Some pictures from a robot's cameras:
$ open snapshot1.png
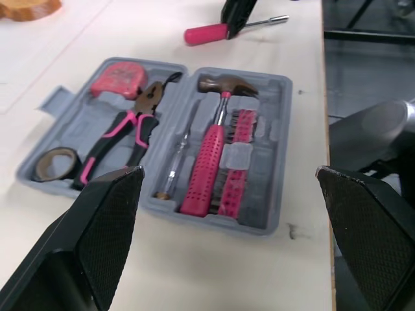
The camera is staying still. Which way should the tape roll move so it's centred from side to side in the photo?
right
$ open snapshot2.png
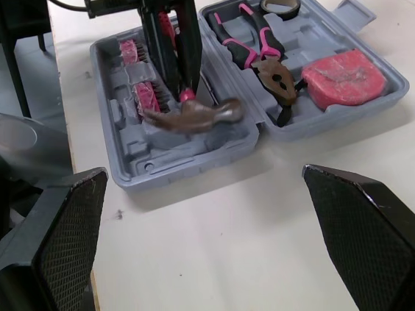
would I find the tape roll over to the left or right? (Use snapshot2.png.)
right
